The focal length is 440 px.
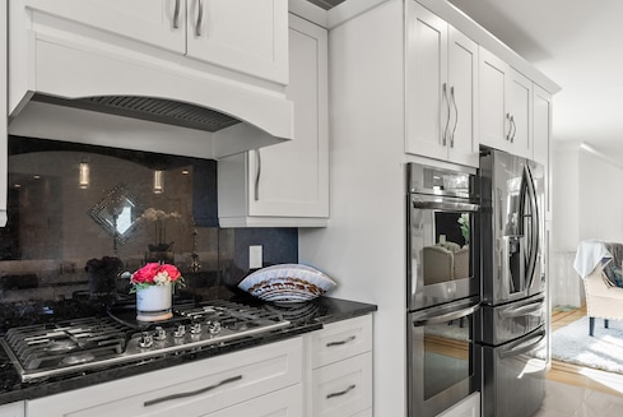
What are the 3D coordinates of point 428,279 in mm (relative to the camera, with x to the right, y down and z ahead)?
(578, 353, 2128)

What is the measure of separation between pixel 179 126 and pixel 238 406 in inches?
49.8

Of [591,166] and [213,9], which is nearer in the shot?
[213,9]

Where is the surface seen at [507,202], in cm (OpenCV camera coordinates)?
(117, -4, 260)

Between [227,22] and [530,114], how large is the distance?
7.95 feet

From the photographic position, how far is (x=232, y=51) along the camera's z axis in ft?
5.39

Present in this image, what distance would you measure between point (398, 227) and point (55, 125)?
4.85ft

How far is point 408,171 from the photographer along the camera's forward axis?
2048mm

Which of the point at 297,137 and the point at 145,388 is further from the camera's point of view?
the point at 297,137

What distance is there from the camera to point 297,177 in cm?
217

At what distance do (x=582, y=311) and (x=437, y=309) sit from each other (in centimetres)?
518

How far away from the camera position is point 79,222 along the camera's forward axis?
1790 mm

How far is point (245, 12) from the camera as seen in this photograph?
170 cm

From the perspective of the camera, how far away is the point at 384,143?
2114mm

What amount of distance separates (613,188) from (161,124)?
866 centimetres

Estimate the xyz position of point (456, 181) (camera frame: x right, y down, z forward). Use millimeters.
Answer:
(787, -142, 2364)

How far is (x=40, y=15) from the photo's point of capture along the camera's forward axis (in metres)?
1.26

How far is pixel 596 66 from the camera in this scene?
364 centimetres

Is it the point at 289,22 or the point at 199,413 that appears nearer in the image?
the point at 199,413

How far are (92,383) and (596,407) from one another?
3.27 metres

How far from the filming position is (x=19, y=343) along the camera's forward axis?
1360mm

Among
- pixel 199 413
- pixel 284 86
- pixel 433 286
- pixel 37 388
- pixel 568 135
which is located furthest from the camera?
pixel 568 135

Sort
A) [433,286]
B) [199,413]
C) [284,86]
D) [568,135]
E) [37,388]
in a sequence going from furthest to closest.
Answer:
[568,135] > [433,286] > [284,86] > [199,413] > [37,388]
